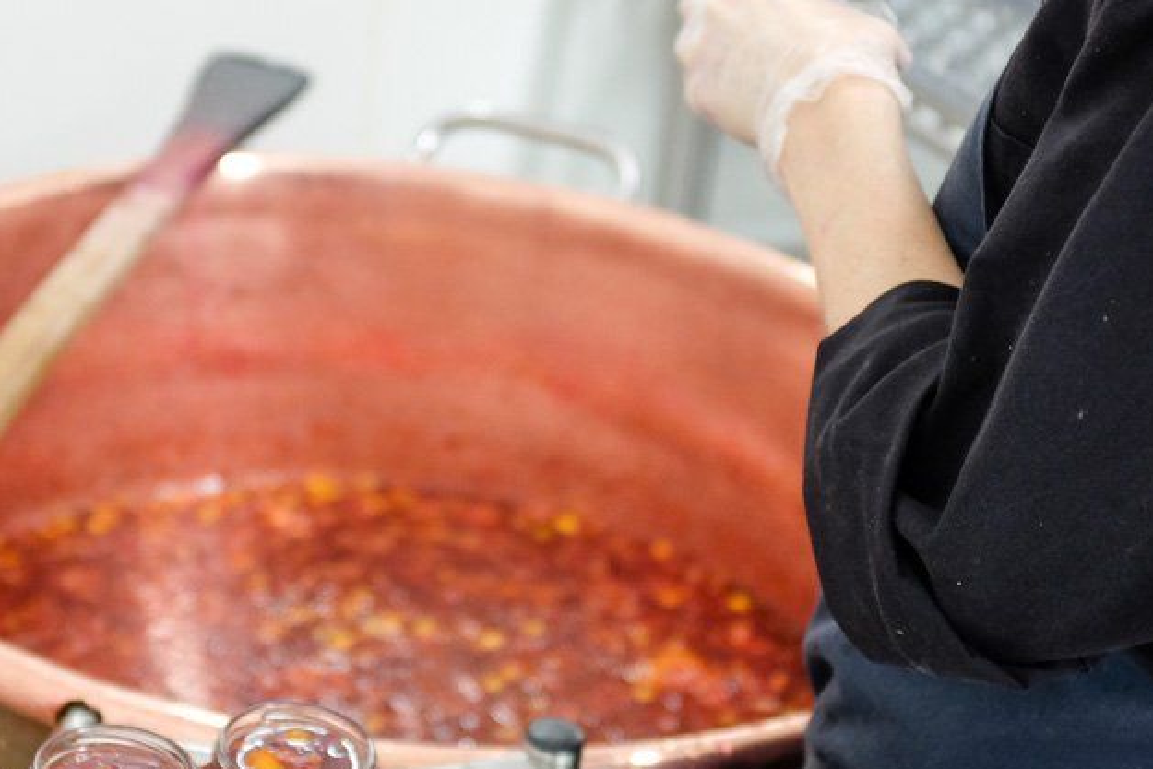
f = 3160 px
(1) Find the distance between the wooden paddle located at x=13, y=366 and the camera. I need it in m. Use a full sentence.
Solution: The estimated depth of the wooden paddle located at x=13, y=366 from the camera is 2.228 meters.
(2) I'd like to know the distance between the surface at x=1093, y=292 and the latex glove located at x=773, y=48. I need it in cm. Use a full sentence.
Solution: The 3D distance between the surface at x=1093, y=292 and the latex glove located at x=773, y=48 comes to 33.5 centimeters.
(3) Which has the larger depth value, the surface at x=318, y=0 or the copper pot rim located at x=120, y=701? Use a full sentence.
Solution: Of the surface at x=318, y=0 and the copper pot rim located at x=120, y=701, the one farther from the camera is the surface at x=318, y=0.
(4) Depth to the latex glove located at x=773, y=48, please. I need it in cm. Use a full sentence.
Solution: From where the picture was taken, the latex glove located at x=773, y=48 is about 165.5 centimeters away.
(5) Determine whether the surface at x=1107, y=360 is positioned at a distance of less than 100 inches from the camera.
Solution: yep
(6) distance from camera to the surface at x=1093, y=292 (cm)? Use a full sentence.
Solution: In this image, the depth of the surface at x=1093, y=292 is roughly 136.4 centimeters.
